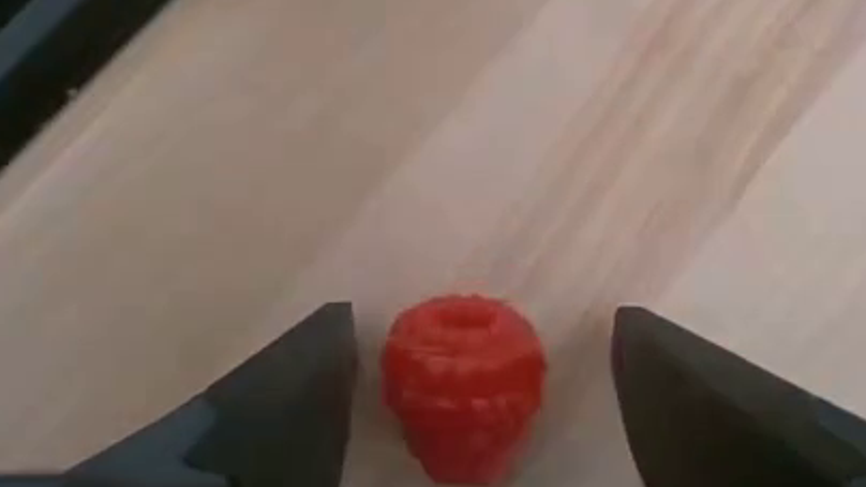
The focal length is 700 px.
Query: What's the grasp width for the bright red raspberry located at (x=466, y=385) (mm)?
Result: 23
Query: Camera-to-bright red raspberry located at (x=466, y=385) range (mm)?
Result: 95
